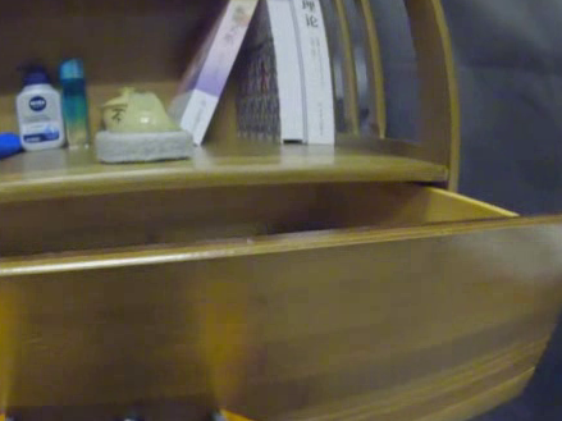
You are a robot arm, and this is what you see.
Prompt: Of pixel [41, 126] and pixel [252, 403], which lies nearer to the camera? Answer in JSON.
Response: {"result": "pixel [252, 403]"}

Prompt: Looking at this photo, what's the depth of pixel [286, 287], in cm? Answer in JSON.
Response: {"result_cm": 13.4}

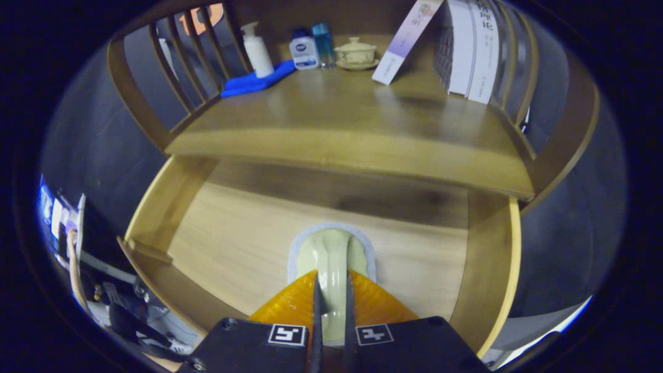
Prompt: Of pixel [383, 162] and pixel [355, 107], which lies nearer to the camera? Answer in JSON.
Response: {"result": "pixel [383, 162]"}

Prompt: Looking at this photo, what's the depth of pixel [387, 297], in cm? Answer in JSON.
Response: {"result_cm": 9.3}

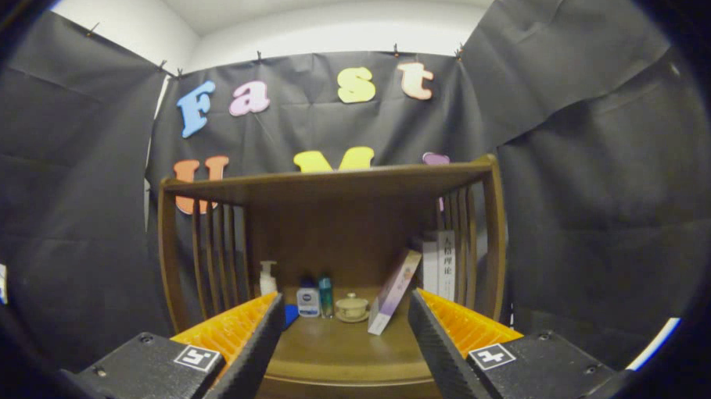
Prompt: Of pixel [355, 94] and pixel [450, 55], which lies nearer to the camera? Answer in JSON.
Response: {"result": "pixel [355, 94]"}

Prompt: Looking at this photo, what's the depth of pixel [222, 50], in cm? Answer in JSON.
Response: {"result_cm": 160.2}

